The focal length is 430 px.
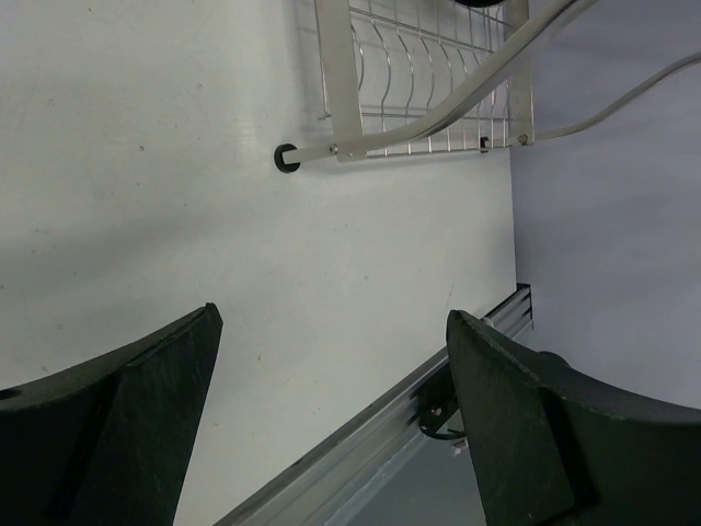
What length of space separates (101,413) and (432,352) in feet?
1.672

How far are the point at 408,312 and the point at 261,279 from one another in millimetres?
219

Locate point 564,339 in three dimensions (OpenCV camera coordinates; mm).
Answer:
(399, 135, 788)

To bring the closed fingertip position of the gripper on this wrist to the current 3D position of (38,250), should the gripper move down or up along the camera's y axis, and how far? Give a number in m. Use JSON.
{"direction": "up", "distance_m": 0.026}

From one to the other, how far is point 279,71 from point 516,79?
0.375 metres

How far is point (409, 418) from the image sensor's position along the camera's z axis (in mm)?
519

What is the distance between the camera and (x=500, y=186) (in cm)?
69.0

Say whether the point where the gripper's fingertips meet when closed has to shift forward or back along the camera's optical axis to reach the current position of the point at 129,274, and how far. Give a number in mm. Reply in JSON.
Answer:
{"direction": "forward", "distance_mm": 122}

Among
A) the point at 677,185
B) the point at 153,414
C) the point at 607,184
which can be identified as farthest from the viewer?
the point at 607,184

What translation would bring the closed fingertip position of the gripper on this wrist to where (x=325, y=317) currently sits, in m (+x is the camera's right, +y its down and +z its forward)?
(-0.016, 0.031, 0.257)

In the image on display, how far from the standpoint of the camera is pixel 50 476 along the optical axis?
0.220ft

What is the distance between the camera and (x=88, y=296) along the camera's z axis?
0.833 feet

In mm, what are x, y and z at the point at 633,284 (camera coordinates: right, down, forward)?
(461, 30, 687)

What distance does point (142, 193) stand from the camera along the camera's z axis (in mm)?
274

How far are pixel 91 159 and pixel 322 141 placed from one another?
195 millimetres

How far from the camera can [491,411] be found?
0.338 feet

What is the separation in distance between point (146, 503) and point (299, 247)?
28.9 cm

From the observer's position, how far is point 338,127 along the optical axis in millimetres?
320

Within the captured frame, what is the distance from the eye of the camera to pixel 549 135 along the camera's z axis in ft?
1.856

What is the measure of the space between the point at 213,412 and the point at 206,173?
0.177 metres

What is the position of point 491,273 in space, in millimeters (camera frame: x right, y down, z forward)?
(227, 12, 684)

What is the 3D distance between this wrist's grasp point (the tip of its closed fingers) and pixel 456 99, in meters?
0.160

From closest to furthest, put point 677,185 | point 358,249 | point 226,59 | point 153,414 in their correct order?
point 153,414 < point 226,59 < point 358,249 < point 677,185

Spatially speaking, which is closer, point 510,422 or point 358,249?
point 510,422

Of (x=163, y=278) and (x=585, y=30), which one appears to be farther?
(x=585, y=30)

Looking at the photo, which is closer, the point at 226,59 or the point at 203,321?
the point at 203,321

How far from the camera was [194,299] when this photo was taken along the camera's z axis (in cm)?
30.6
